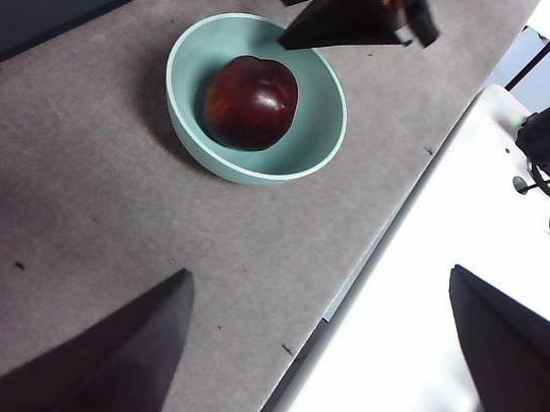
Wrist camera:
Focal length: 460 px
- Does aligning the hand with the teal bowl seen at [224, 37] involve moving right? Return a boolean.
- false
- What's the along-axis gap between the gripper tips and the teal bowl?
- about 22.2 centimeters
